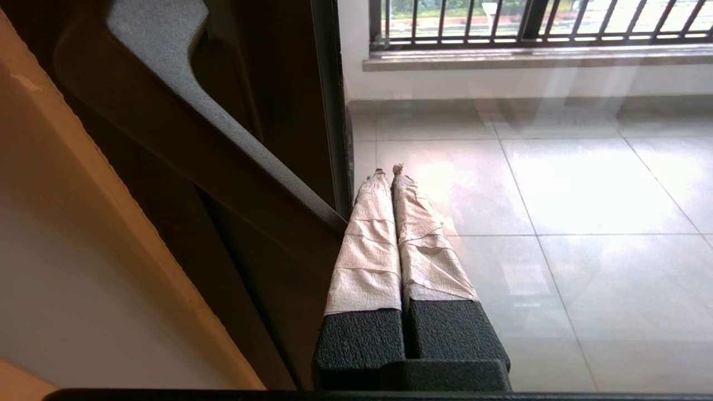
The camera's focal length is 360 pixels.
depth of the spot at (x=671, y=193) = 1.41 m
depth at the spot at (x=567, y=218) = 1.35 m
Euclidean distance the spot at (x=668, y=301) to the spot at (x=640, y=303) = 0.09 m
